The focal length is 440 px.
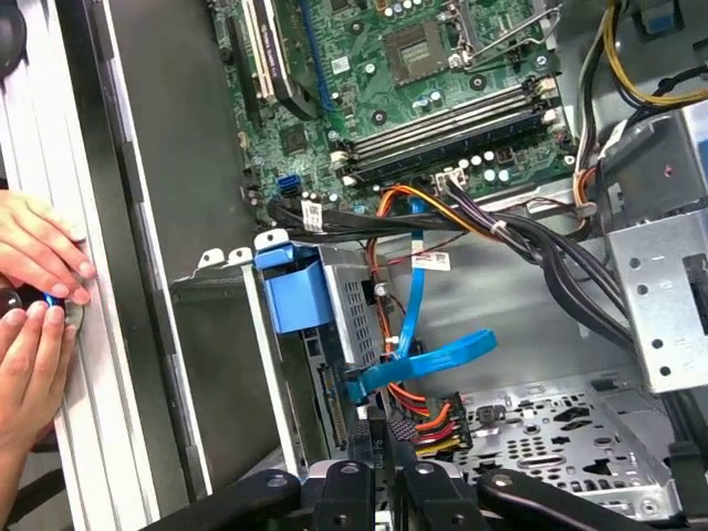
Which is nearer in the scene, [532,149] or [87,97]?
[87,97]

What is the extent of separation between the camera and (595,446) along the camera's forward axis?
21.9cm

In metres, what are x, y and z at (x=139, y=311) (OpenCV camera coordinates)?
(-0.102, 0.019, 0.209)

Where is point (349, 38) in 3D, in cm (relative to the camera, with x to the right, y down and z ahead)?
(-0.2, -18.5, 34.4)

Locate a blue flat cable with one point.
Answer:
[426, 360]

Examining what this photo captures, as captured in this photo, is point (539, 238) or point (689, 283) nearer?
point (689, 283)

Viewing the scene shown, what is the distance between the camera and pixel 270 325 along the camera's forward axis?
21.4 centimetres

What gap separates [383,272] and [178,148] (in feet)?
0.515

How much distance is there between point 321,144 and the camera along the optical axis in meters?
0.350

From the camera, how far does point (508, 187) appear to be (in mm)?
311

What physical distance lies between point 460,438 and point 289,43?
0.277 meters

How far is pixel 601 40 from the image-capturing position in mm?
282

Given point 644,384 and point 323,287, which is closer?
point 644,384

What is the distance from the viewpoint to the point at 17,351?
389 millimetres

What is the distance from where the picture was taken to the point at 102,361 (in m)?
0.440

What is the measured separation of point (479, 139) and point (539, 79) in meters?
0.059

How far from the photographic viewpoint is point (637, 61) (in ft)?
0.964

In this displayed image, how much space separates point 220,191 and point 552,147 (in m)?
0.237
